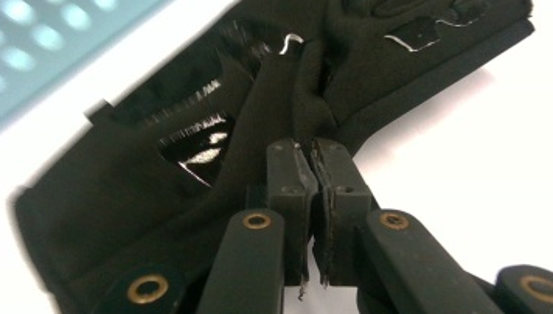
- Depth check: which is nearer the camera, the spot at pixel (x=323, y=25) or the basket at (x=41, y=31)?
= spot at pixel (x=323, y=25)
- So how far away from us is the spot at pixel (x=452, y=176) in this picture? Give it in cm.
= 11.6
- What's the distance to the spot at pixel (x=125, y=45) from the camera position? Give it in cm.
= 16.2
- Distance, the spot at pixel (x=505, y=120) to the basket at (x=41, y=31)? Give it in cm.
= 18.9
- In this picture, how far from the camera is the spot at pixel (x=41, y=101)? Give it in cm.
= 15.7
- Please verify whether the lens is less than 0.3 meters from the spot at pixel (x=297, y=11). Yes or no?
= Yes.
